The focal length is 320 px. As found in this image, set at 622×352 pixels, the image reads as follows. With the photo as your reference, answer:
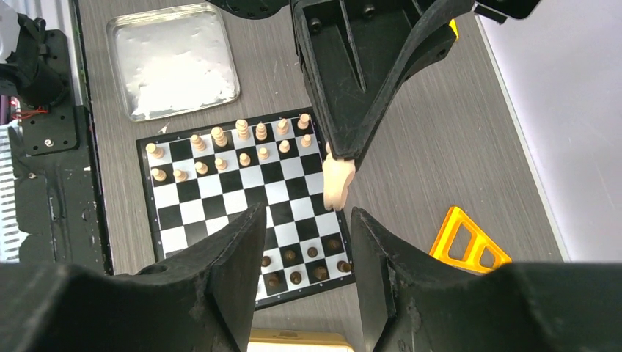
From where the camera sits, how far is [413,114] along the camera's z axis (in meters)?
0.557

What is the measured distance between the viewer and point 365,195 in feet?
1.696

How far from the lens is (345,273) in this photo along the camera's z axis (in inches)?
18.62

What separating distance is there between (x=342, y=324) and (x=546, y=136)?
473 millimetres

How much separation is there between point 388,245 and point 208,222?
0.408 m

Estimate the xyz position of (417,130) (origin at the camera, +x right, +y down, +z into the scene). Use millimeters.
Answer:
(183, -80, 552)

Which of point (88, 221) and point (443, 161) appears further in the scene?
point (443, 161)

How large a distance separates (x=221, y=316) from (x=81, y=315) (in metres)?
0.047

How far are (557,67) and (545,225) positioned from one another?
10.45 inches

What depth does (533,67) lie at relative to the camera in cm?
54.4

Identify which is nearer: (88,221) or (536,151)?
(88,221)

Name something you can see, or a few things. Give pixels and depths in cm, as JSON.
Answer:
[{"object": "board", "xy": [220, 205], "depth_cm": 46.9}]

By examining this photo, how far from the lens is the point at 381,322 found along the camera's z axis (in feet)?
0.276

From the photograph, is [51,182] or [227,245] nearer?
[227,245]

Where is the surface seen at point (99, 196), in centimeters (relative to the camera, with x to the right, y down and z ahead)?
(-32.1, 2.9, 47.3)

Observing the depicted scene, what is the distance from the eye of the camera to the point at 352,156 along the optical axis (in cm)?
15.2

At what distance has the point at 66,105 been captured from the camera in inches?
18.66

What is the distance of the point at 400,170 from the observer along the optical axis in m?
0.533
